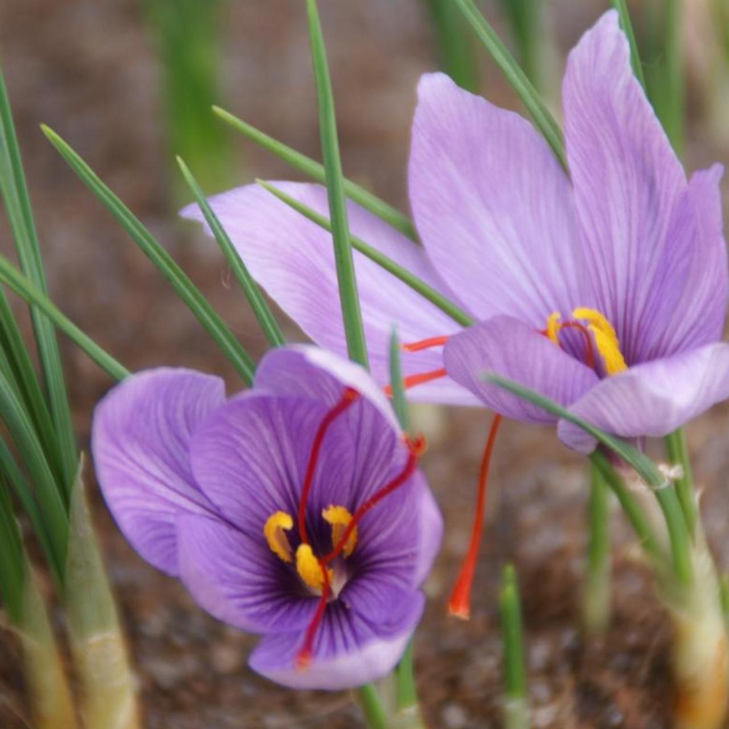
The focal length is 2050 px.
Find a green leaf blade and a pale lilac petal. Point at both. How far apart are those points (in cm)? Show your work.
Green leaf blade: pixel (159, 261), depth ≈ 25.2 cm
Pale lilac petal: pixel (621, 182), depth ≈ 24.6 cm
Difference in the image plane ≈ 5.7 cm
Depth difference = 25.2 − 24.6 = 0.6 cm
Straight-line distance = √(difference in the image plane² + depth difference²) = √(5.7² + 0.6²) = 5.7 cm
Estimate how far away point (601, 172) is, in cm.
24.7
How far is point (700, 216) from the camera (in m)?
0.231
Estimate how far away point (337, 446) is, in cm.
23.5
